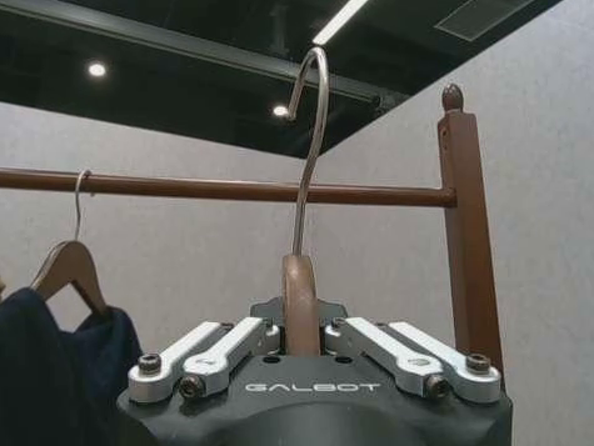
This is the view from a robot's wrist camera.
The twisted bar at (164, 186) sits 0.53 metres from the camera.
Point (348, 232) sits 2.27 metres from the camera.
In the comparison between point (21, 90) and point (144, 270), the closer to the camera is point (144, 270).
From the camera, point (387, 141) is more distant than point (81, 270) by 1.54 metres.
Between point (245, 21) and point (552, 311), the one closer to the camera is point (552, 311).
